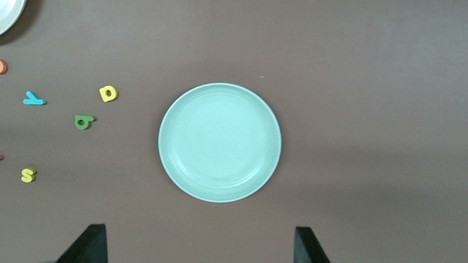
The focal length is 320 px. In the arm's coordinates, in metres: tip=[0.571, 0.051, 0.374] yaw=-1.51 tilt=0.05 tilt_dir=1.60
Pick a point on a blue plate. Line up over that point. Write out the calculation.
Blue plate: at (219, 138)
Going straight down, the gripper lands at: (226, 127)
Gap right in the image ~ -0.012 m
Gap up in the image ~ -0.018 m
Image right, in the arm's axes = (cos(yaw), sin(yaw)) = (cos(-1.51), sin(-1.51)) = (0.061, -0.998)
Image up, in the arm's axes = (-sin(yaw), cos(yaw)) = (0.998, 0.061)
Move = gap right * image right + gap up * image up = -0.012 * (0.061, -0.998) + (-0.018) * (0.998, 0.061) = (-0.019, 0.011) m
Target = tip + move = (0.571, 0.051) + (-0.019, 0.011) = (0.552, 0.062) m
Distance to move = sqrt((-0.019)**2 + 0.011**2) = 0.022 m
Lined up already (within 0.02 m)? 0.022 >= 0.02, so no
